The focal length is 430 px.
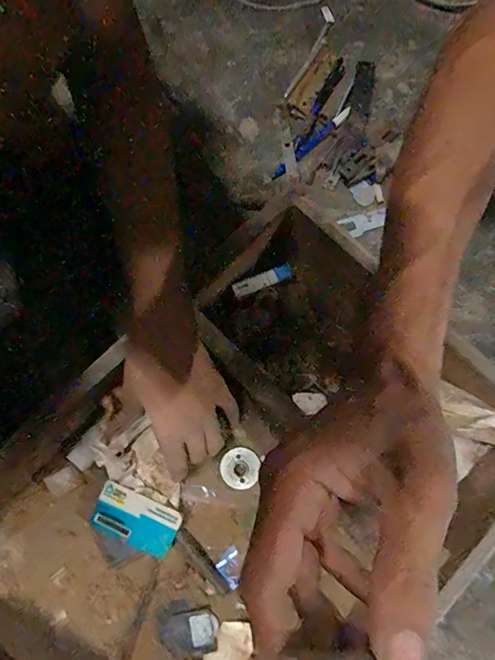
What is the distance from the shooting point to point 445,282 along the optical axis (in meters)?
0.558

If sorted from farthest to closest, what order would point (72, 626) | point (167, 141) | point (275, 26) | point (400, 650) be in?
1. point (275, 26)
2. point (167, 141)
3. point (72, 626)
4. point (400, 650)

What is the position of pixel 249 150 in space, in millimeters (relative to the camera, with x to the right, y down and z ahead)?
(2, -229, 552)

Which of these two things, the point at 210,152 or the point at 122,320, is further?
the point at 210,152

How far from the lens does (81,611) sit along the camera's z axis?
0.431 metres

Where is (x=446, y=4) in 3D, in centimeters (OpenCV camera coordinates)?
(27.3, -44.5, 59.0)

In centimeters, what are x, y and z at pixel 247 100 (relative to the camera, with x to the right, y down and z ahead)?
(0.0, -30.0, 56.5)

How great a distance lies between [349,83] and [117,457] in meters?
0.548

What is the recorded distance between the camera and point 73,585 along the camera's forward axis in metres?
0.435

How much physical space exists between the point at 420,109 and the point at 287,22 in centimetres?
22.8

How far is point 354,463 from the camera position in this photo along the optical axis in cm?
17.3

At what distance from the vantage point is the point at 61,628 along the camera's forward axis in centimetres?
42.7

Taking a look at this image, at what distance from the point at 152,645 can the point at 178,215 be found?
0.452 meters

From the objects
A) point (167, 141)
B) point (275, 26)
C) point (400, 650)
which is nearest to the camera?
point (400, 650)

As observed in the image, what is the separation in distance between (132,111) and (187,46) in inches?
5.48

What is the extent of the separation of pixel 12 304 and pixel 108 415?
0.158m

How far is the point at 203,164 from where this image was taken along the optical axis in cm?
53.4

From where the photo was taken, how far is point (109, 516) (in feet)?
1.434

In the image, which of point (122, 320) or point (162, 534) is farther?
point (122, 320)

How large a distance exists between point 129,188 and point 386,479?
1.406ft

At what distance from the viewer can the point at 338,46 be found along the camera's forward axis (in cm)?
58.1

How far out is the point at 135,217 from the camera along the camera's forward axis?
18.97 inches
